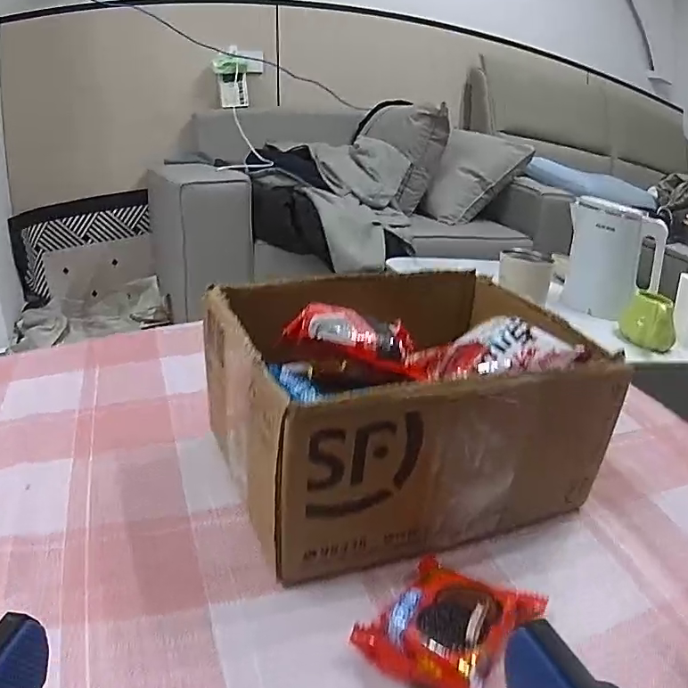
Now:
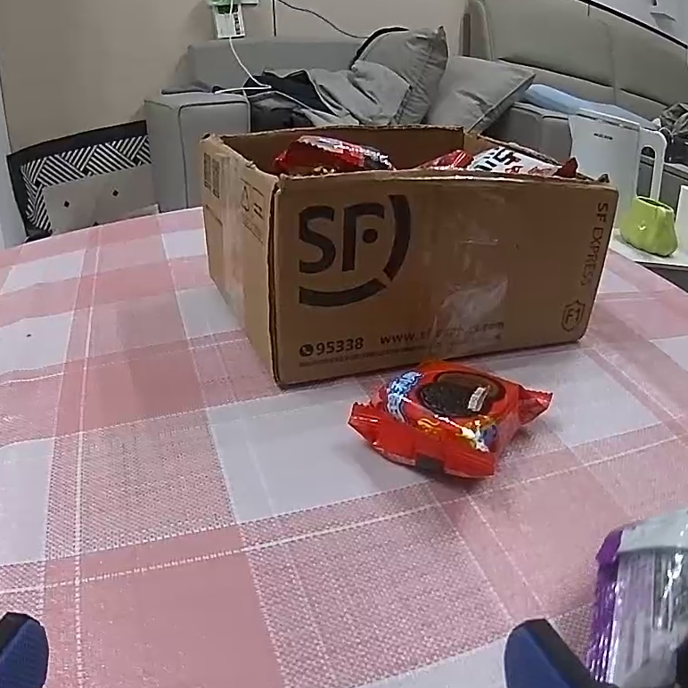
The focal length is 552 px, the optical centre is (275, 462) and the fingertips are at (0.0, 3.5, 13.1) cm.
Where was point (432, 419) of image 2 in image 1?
[431, 656]
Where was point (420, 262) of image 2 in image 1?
[428, 469]
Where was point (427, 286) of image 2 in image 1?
[434, 489]
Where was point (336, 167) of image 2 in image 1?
[347, 363]
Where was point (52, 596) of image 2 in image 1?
out of view
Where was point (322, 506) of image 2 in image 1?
out of view
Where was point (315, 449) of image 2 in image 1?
[316, 663]
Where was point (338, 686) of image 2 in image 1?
out of view
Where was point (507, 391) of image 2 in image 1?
[504, 607]
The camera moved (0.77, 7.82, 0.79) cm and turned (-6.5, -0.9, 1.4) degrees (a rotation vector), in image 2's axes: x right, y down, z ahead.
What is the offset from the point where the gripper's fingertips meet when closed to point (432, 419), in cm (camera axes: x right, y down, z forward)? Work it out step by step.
In image 1: (431, 656)
Lens distortion: too large to triangulate
Estimated depth ≈ 23.6 cm
Right of the camera ≈ 6.9 cm
Down from the camera ≈ -1.9 cm
From the fingertips = (right, down, depth) - fingertips = (6.9, -1.9, 23.6) - (0.0, 3.5, 13.1) = (6.9, -5.4, 10.5) cm
Is that point where the fingertips would close? no
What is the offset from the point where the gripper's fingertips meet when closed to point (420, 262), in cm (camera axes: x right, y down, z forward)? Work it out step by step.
In image 1: (428, 469)
Lens distortion: too large to triangulate
Estimated depth ≈ 28.5 cm
Right of the camera ≈ 8.0 cm
Down from the camera ≈ -11.1 cm
From the fingertips = (right, down, depth) - fingertips = (8.0, -11.1, 28.5) - (0.0, 3.5, 13.1) = (8.0, -14.6, 15.4) cm
Is that point where the fingertips would close? no
